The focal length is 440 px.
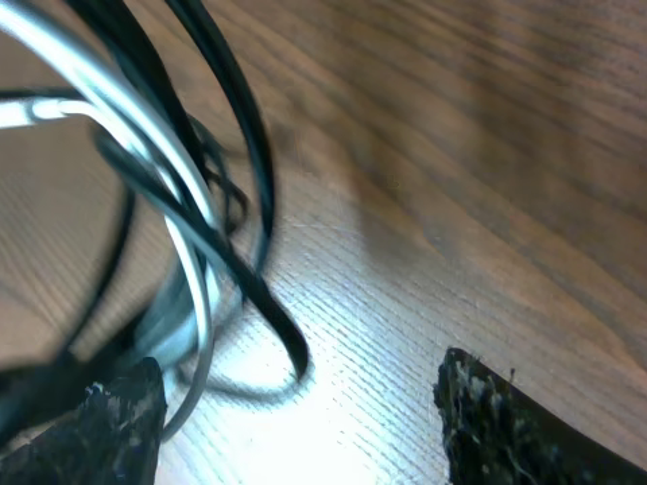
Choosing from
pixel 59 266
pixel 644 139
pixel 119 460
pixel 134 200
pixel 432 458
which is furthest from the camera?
pixel 59 266

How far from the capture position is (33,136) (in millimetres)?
299

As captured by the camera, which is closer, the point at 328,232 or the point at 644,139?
the point at 644,139

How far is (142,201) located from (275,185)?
0.302 feet

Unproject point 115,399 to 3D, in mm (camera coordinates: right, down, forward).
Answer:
(-36, 27, 73)

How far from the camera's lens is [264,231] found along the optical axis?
227 millimetres

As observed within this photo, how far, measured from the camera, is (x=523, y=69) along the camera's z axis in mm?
186

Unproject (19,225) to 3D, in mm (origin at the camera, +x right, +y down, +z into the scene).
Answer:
(-222, -12, 301)

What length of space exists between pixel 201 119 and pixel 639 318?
22.3 cm

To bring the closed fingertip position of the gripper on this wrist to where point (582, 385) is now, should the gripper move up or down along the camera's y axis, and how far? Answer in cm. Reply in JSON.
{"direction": "down", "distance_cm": 2.1}

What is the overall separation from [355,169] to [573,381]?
12.5cm

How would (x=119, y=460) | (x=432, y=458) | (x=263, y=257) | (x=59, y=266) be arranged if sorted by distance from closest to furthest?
1. (x=119, y=460)
2. (x=432, y=458)
3. (x=263, y=257)
4. (x=59, y=266)

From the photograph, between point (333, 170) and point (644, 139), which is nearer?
point (644, 139)

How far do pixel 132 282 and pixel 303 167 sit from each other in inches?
5.10

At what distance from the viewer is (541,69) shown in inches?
7.21

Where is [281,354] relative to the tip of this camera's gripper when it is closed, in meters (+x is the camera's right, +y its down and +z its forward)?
(-0.014, 0.023, 0.127)

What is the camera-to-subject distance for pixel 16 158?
305 mm

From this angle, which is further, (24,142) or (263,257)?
(24,142)

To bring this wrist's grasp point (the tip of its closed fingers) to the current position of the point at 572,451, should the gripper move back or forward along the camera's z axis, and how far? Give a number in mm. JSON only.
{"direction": "back", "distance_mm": 35}

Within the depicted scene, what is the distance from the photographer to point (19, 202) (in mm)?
302

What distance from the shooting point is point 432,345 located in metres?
0.195

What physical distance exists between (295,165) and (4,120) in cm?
25.2

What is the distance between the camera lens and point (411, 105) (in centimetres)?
20.2

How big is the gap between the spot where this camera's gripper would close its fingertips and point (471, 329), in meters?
0.117

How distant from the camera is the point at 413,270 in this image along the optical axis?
7.84 inches

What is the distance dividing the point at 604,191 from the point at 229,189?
6.70 inches

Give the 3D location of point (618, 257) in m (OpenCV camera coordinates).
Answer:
(0.110, 0.006, 0.172)
